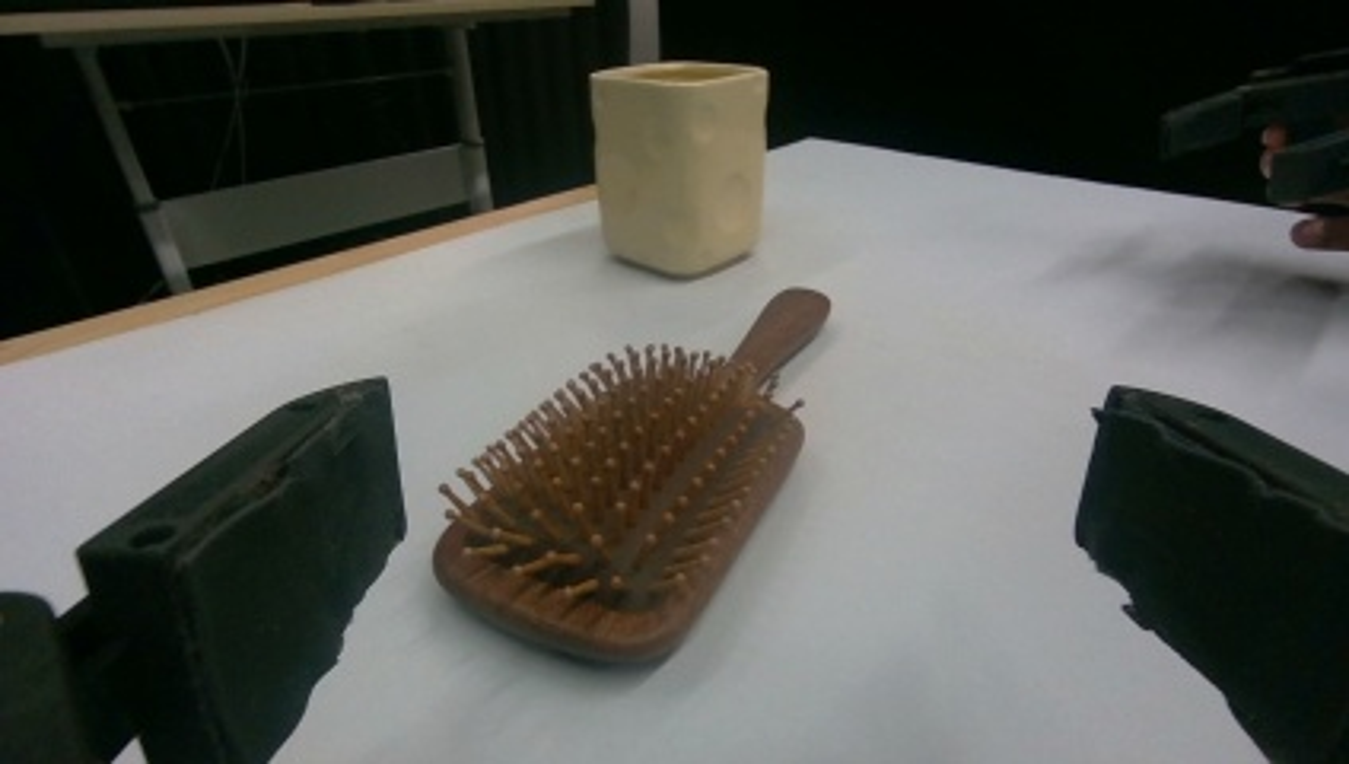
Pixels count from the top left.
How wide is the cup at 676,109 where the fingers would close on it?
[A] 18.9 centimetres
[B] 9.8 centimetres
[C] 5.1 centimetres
[B]
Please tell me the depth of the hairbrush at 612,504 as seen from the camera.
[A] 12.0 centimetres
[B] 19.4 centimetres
[B]
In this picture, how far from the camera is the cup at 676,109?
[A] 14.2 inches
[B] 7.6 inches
[A]
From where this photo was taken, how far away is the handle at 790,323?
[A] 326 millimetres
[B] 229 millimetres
[A]
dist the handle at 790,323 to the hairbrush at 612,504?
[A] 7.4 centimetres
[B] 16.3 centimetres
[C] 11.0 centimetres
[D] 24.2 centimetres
[B]
